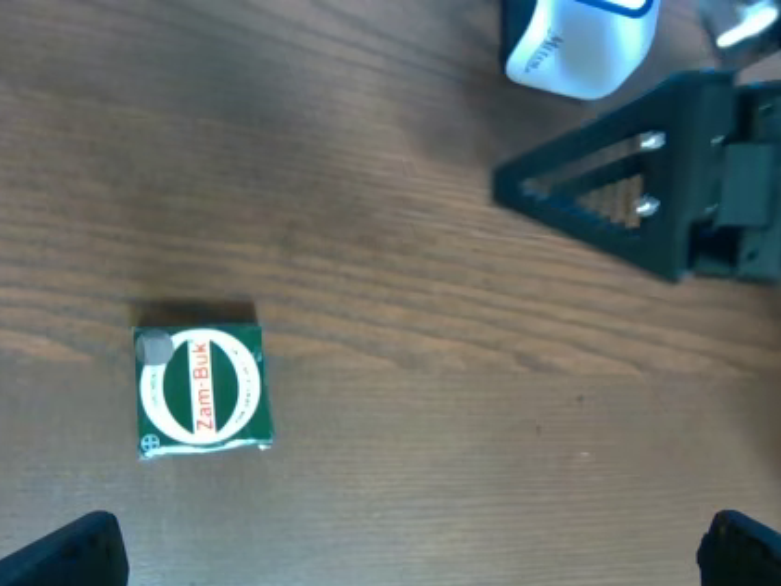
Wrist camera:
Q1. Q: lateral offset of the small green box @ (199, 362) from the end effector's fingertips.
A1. Left 0.102m.

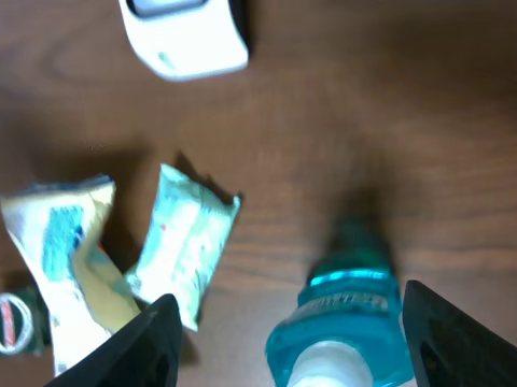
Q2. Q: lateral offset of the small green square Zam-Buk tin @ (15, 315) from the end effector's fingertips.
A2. Left 0.259m.

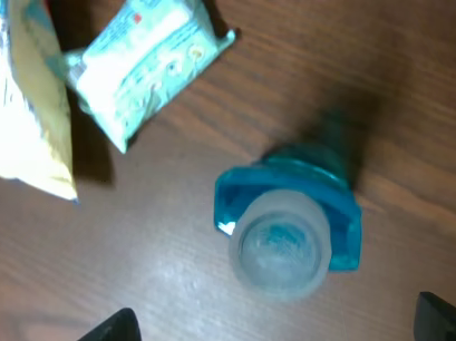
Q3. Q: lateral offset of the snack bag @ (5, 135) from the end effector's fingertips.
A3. Left 0.179m.

